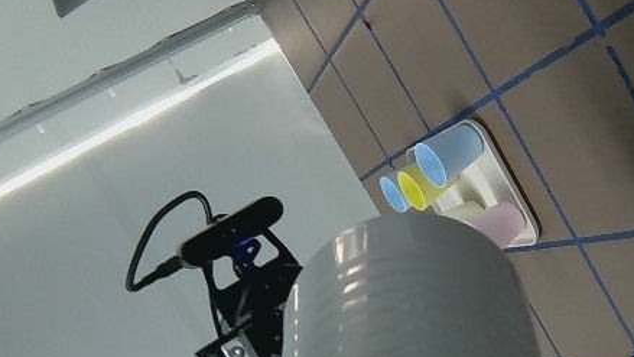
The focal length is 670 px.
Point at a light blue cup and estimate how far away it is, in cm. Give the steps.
Location: (442, 158)
Edges: (423, 171), (475, 129)
Size in the image = √((475 - 423)² + (171 - 129)²) = 67 px
Real size ≈ 10.2 cm
Depth = focal length · real size / size in the image = 670 · 10.2 / 67 = 102.0 cm
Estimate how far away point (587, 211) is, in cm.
90.0
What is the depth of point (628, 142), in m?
0.759
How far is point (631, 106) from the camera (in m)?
0.724
